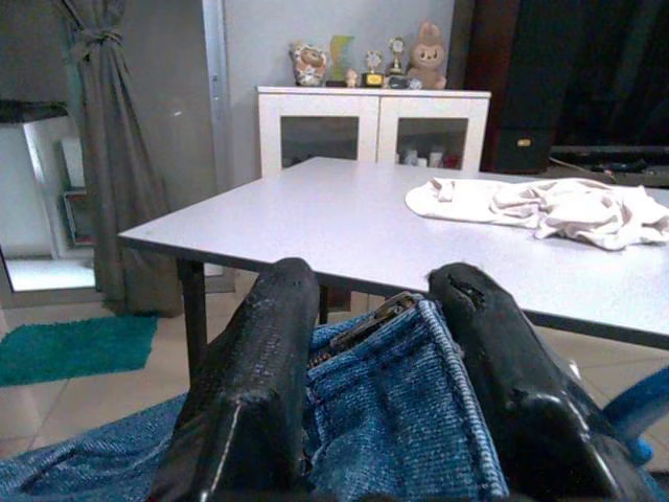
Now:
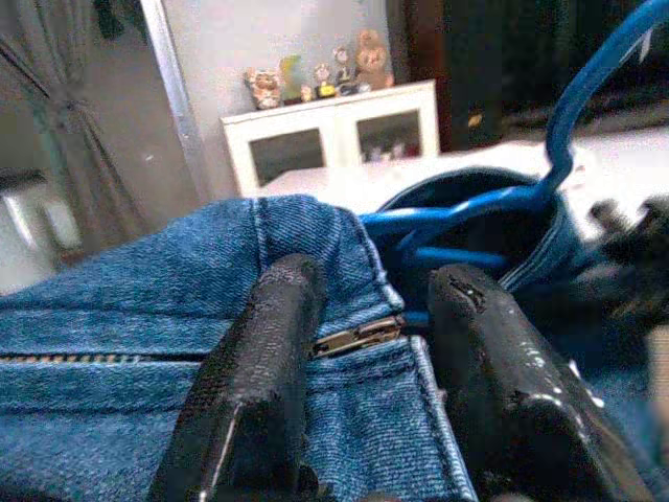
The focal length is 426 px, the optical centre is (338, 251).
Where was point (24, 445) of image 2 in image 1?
out of view
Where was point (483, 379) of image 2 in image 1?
on the gripper
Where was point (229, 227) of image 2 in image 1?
out of view
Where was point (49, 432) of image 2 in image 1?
out of view
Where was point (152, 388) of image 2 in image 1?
out of view
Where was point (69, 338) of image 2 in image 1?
out of view
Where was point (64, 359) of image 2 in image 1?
out of view
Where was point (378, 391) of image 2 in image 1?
moved
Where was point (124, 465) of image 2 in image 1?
out of view
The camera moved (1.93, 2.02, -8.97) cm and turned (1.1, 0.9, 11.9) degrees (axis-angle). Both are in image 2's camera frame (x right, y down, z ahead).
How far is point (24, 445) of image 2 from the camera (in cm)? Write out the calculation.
In image 1: out of view, so can't triangulate
Estimated depth ≈ 8.2 cm
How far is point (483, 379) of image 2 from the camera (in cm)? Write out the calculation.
In image 1: it moves with the camera, so can't triangulate
Estimated depth ≈ 6.3 cm
